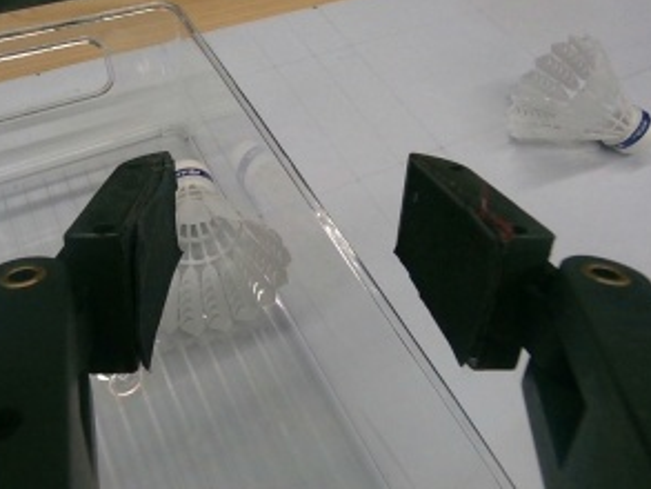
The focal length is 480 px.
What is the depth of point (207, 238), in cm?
22.3
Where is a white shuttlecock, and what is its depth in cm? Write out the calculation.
Position in the image: (569, 105)
Edge pixels: (582, 140), (595, 41)
Size in pixels = √((595 - 582)² + (140 - 41)²) = 100 px
True size ≈ 5.6 cm
Distance = focal length · true size / size in pixels = 480 · 5.6 / 100 = 26.9 cm
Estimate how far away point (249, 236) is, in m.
0.210
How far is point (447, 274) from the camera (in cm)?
9.2
